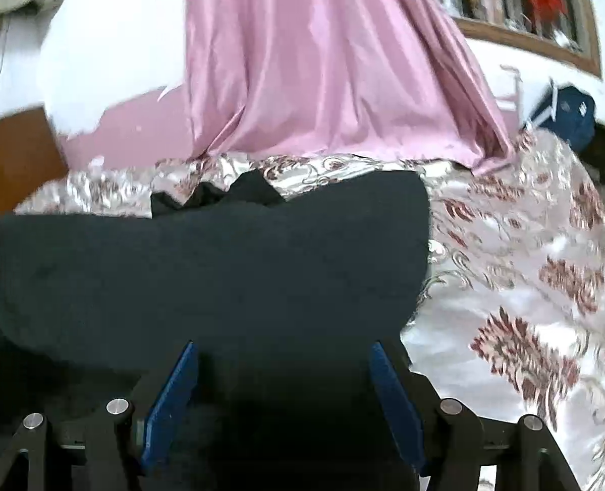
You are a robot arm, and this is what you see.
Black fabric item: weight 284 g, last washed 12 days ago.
Which of the spot at pixel column 346, row 53 and the spot at pixel column 171, row 79 is the camera farther from? the spot at pixel column 171, row 79
camera to the pink curtain seen at column 319, row 51 distance pls around 36.6 inches
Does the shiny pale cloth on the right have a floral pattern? Yes, it has a reddish-brown floral pattern.
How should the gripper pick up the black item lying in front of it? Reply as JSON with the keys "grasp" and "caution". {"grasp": "pinch a fold of the fabric along its near edge between the two fingers", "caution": "lift slowly so it does not drag the patterned cloth underneath"}
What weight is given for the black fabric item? 284 g
What's the length of the vector from the spot at pixel column 548, row 236 to the pink curtain seen at column 319, row 51? around 35.3 inches
How far away from the viewer does the spot at pixel column 50, row 179 sit? around 44.8 inches
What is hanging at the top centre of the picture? A pink curtain
